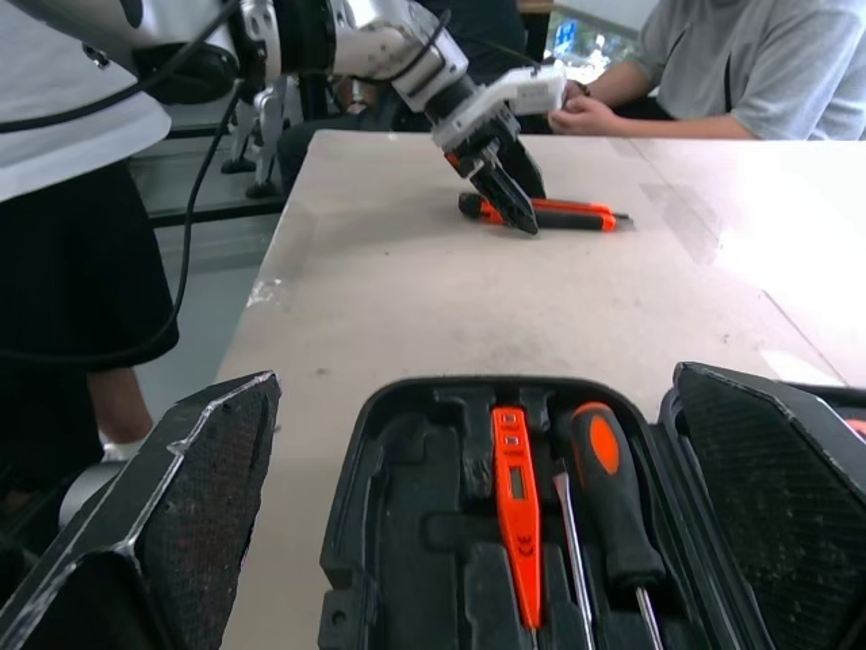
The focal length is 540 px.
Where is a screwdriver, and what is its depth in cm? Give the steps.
Pixel: (518, 511)
Opposite edges: (501, 529), (539, 526)
Span in pixels = √((539 - 501)² + (529 - 526)²) = 38 px
Physical span ≈ 1.5 cm
Distance from the camera = focal length × physical span / span in pixels = 540 × 1.5 / 38 = 21.3 cm
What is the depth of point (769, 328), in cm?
33.9
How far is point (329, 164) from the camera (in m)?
0.570
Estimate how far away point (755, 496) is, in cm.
7.6
